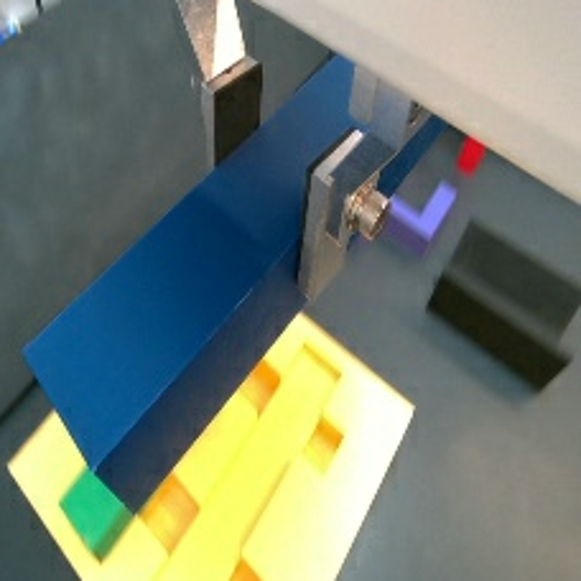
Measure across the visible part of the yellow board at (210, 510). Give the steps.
Real size ≈ 26.0 cm
Endpoints: (72, 567), (405, 432)
Apparent size = √((405 − 72)² + (567 − 432)²) = 359 px
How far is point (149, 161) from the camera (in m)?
0.456
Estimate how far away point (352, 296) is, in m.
0.436
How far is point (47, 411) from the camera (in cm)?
38.7
